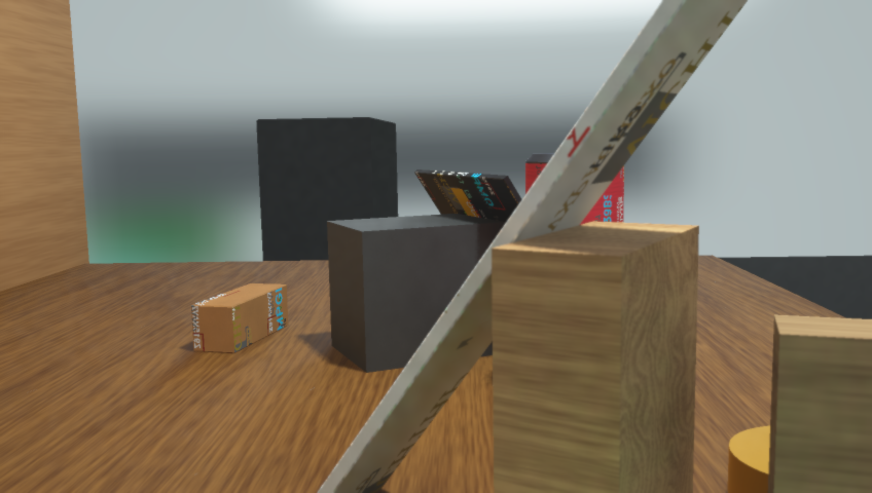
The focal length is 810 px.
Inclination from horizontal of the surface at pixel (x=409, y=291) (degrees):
90°
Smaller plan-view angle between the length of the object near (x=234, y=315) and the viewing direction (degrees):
15°
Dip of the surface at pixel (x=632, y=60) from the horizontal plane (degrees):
89°
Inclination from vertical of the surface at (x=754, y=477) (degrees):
0°
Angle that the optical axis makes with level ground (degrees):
8°
